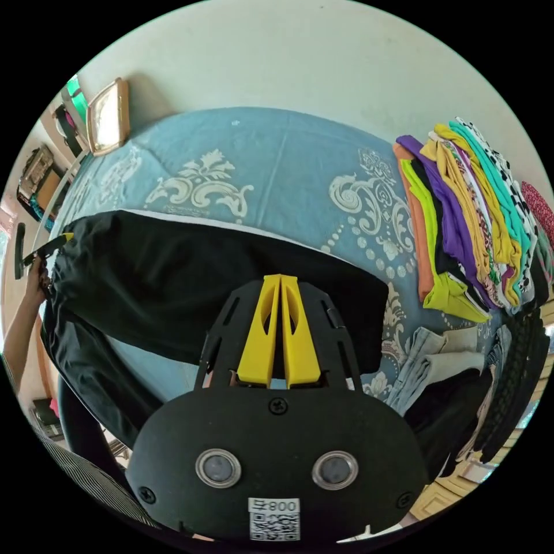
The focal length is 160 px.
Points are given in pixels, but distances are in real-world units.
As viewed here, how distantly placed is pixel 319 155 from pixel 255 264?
26.0 centimetres

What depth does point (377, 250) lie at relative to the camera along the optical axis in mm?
221

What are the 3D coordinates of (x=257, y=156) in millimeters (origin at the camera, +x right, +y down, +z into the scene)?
(-41, -237, 252)

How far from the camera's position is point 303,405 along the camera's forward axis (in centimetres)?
4.4

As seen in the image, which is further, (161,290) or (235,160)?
(235,160)

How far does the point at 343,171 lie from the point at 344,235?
147 millimetres

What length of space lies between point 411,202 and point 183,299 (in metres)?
0.421

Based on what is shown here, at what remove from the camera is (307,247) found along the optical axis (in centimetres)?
20.5

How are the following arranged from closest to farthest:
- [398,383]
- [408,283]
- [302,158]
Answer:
1. [398,383]
2. [408,283]
3. [302,158]

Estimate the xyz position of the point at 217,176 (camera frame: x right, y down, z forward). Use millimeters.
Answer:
(-110, -189, 241)

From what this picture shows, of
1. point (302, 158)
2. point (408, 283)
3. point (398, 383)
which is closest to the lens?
point (398, 383)

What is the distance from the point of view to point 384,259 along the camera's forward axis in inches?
8.61

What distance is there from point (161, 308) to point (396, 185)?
0.490m

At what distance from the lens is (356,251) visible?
0.721 feet

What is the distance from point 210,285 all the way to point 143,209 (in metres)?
0.229

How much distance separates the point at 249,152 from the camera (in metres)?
0.254

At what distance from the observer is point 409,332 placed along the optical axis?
194 millimetres

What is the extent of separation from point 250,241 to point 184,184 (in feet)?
0.629

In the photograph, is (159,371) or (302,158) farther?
(302,158)

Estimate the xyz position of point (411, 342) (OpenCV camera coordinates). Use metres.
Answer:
(0.207, 0.094, 0.190)

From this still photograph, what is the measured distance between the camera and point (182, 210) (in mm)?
228

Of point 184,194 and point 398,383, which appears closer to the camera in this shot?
point 398,383

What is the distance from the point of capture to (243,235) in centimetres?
20.4
